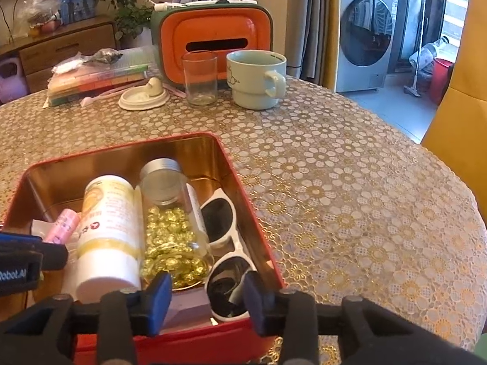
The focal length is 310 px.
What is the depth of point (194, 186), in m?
0.30
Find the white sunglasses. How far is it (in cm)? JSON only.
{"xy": [220, 219], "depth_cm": 23.7}
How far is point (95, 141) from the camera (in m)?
0.40
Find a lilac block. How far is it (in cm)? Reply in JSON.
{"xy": [188, 306], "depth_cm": 18.7}
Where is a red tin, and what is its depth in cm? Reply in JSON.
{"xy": [188, 341], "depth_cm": 14.1}
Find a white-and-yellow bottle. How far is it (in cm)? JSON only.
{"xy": [110, 230], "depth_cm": 20.6}
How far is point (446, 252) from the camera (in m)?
0.23
